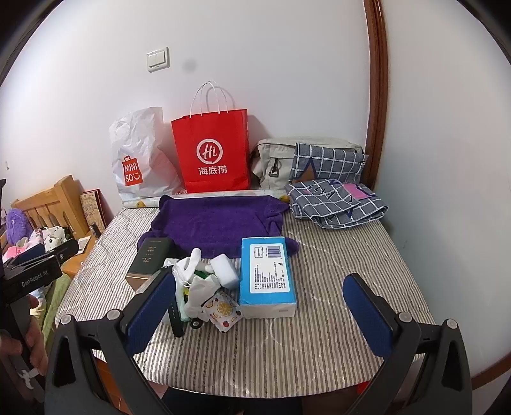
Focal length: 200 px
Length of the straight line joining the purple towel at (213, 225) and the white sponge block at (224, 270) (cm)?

About 23.4 centimetres

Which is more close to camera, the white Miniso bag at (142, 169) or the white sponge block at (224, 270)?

The white sponge block

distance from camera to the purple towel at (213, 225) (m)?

About 0.525 metres

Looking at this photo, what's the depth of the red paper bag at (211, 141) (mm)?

About 559 millimetres

